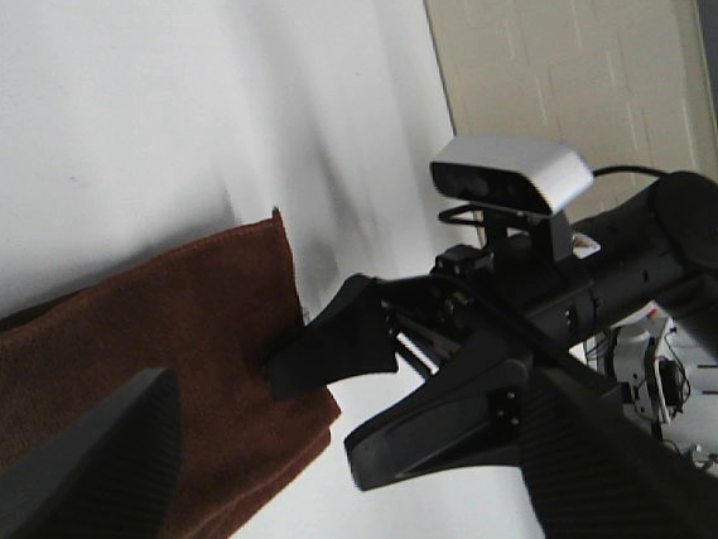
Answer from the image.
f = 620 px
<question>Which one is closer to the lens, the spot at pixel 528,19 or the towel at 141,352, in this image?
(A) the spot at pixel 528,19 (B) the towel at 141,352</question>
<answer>B</answer>
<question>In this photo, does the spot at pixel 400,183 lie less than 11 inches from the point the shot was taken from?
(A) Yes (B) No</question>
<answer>B</answer>
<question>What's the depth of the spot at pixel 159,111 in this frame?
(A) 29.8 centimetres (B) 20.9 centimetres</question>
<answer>A</answer>
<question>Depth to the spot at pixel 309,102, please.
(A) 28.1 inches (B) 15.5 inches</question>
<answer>B</answer>
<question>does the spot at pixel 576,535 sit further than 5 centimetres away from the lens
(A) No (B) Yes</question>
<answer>B</answer>
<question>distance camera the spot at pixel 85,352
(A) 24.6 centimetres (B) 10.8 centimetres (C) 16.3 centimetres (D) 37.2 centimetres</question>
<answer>A</answer>
